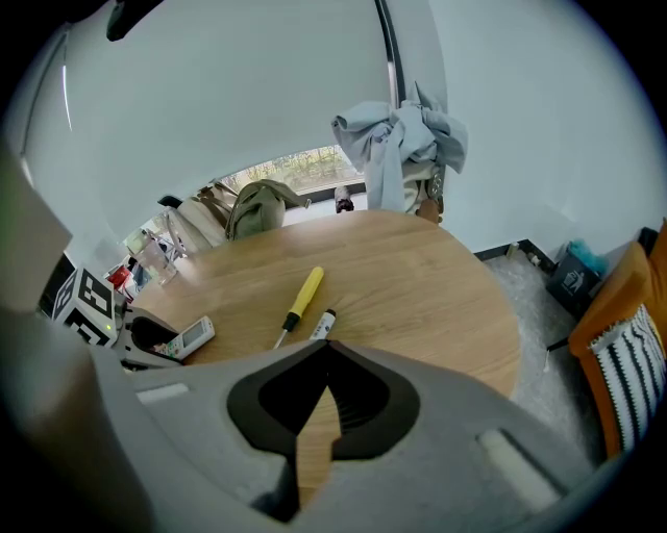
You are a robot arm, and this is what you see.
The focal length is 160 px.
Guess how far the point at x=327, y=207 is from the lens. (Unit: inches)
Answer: 25.1 in
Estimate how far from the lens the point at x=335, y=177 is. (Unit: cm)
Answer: 80.3 cm
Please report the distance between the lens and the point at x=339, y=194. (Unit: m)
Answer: 0.599 m
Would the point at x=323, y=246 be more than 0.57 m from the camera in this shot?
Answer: No
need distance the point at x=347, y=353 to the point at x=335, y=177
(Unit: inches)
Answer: 35.1 in
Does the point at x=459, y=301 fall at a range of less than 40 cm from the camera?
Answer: Yes
